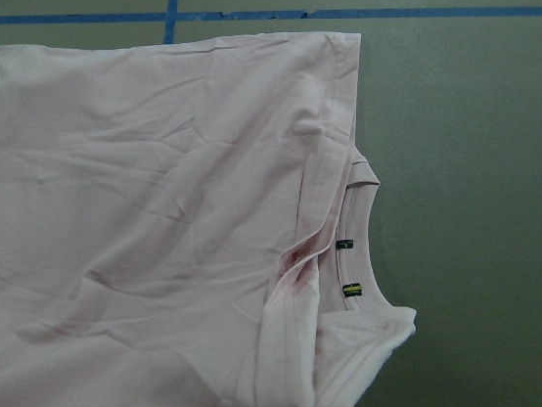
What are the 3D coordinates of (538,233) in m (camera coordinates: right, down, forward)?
(0.204, 0.023, 0.348)

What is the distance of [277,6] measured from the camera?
428 mm

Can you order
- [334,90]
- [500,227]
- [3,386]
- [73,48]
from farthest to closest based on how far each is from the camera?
[73,48]
[334,90]
[500,227]
[3,386]

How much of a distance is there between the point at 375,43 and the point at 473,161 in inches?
5.37

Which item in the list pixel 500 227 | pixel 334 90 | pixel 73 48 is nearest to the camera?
pixel 500 227

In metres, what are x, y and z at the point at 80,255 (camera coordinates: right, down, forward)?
(-0.150, 0.041, 0.354)

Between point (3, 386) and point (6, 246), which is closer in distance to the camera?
point (3, 386)

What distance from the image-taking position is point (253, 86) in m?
0.400

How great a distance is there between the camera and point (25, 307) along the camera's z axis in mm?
341

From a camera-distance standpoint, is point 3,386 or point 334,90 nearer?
point 3,386

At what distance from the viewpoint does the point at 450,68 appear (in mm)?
398

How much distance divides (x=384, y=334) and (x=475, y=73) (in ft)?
0.845

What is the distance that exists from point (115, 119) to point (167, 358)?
0.207 m

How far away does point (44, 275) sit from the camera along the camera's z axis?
35.0cm

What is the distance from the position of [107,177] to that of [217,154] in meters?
0.094

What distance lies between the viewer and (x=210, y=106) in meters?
0.395

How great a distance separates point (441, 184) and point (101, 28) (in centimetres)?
33.8

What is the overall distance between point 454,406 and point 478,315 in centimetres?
6.6

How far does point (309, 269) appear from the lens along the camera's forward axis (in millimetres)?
330

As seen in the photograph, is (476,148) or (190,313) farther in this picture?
(476,148)

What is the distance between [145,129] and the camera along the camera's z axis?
0.390 metres

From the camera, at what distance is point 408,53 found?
1.328ft

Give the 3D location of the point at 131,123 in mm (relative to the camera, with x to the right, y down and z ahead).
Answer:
(-121, -69, 392)
